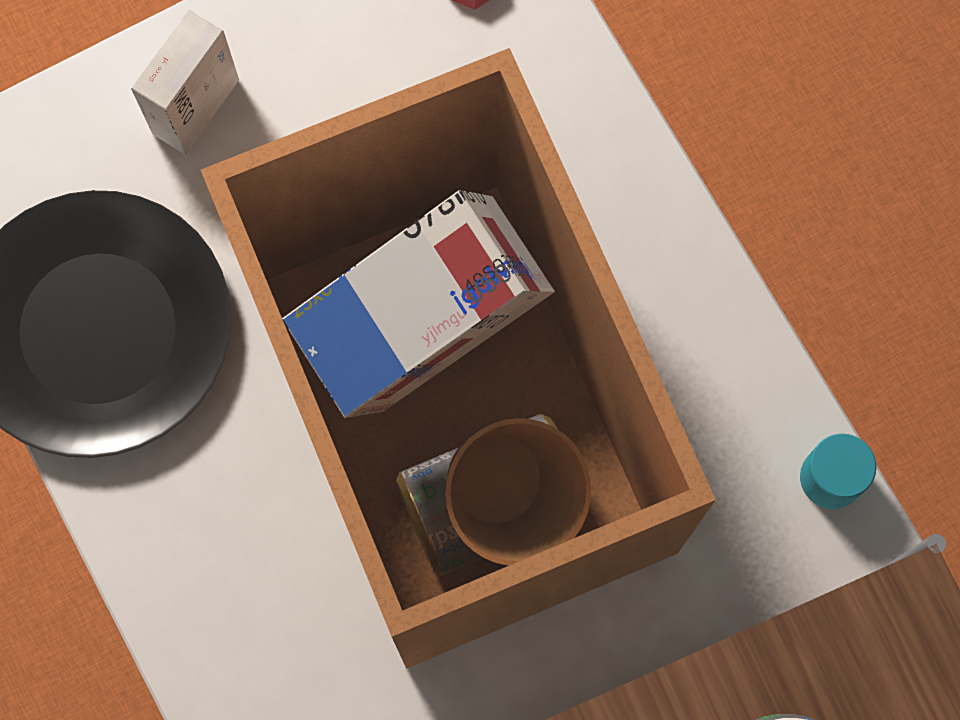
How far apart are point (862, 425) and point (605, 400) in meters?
1.005

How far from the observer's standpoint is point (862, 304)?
2.252m

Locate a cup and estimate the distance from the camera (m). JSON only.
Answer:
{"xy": [517, 490], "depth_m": 1.244}

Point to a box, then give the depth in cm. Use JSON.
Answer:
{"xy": [417, 304], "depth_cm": 110.3}

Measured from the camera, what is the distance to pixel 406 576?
1.309 m

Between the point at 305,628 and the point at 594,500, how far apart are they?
0.215m

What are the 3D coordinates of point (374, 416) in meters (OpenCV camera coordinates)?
(-0.073, 0.039, 1.335)

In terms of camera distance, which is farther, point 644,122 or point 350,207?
point 644,122

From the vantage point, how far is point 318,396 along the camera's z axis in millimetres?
1339

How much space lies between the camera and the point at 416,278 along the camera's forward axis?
110.3 cm

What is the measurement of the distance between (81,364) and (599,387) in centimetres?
36.2

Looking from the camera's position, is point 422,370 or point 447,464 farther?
point 447,464

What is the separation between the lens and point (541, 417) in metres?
1.277

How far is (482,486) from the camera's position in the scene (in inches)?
48.83

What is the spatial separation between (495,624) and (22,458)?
1090mm

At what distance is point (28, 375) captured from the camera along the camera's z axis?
1.340 meters

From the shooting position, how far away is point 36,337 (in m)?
1.348

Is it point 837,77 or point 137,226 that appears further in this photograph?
point 837,77

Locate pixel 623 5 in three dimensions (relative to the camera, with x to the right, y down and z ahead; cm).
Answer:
(17.4, -43.0, 234.1)
